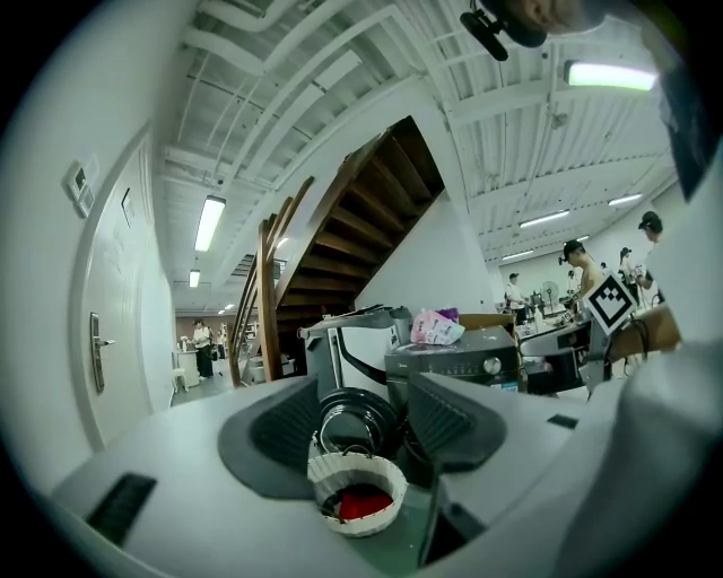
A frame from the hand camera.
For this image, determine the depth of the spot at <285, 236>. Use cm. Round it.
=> 184
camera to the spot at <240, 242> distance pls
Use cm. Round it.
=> 222
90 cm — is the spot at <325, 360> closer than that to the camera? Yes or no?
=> no
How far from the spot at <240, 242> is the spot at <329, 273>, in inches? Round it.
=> 61
